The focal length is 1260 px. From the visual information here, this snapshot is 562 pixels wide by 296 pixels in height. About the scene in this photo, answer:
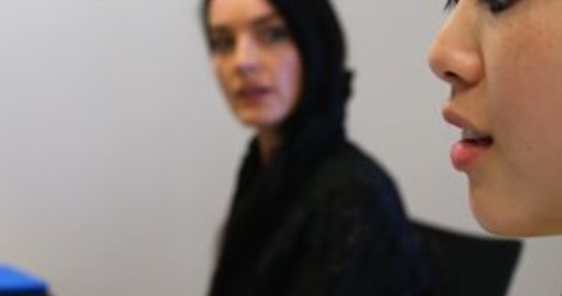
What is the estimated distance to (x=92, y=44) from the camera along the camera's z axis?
231cm

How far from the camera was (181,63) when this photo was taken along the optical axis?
7.67 feet

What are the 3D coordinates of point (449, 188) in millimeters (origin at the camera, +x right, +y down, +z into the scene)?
(323, 78, 2419)

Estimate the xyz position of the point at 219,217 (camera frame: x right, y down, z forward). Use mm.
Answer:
(-116, 131, 2387)

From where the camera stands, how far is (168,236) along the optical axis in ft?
7.82

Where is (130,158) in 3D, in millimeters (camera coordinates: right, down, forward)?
(-279, 19, 2351)

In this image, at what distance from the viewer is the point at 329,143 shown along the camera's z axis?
1809 mm

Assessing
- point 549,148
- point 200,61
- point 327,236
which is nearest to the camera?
point 549,148

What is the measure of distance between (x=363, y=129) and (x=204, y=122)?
0.31 metres

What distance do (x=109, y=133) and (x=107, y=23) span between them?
202 millimetres

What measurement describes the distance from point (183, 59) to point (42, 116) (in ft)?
0.90

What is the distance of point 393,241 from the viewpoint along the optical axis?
165 cm

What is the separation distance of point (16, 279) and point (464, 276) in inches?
27.9

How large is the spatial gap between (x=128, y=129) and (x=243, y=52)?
1.74 feet

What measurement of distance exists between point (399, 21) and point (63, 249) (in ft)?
2.50

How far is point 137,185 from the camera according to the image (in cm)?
236

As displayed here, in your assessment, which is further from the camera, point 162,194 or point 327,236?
point 162,194

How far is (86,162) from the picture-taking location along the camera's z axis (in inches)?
92.1

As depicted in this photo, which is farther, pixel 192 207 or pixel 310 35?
pixel 192 207

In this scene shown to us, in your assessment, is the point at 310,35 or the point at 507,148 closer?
the point at 507,148

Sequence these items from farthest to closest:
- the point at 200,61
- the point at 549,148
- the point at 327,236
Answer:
the point at 200,61 > the point at 327,236 > the point at 549,148

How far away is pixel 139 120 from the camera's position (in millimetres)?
2342

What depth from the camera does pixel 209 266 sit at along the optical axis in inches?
95.1
